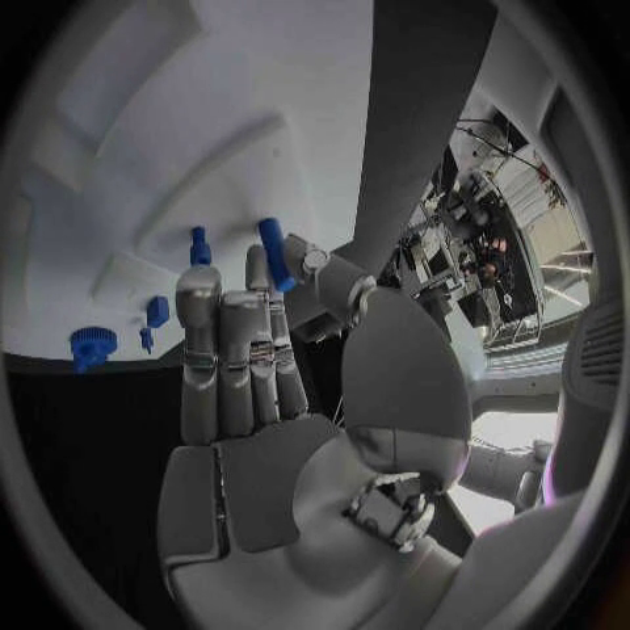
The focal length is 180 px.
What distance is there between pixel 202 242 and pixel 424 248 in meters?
1.53

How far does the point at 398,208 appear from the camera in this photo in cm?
19.5

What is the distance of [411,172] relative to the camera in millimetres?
142

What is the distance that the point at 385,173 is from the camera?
13.7 centimetres

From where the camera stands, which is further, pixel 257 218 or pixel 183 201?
pixel 257 218

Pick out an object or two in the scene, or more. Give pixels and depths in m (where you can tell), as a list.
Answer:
- board [158,131]
- gear [93,344]
- blue peg [273,253]: 0.114 m

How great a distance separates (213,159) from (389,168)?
14.4 cm

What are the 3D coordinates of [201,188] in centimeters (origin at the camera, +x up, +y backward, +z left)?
(5.7, -7.8, 6.1)

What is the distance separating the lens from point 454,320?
2.77 metres

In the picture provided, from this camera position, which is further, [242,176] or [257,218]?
[257,218]

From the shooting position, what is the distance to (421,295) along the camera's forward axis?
1.27 m

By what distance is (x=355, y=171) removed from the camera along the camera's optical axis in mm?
119

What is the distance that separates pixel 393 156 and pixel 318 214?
8.0 centimetres

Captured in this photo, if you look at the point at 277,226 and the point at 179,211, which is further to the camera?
the point at 277,226

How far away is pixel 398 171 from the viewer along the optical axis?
0.14 meters

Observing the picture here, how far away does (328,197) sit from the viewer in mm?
136

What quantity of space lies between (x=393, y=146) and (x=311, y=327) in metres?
1.25

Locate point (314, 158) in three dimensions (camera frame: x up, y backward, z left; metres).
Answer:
(0.080, -0.097, -0.003)
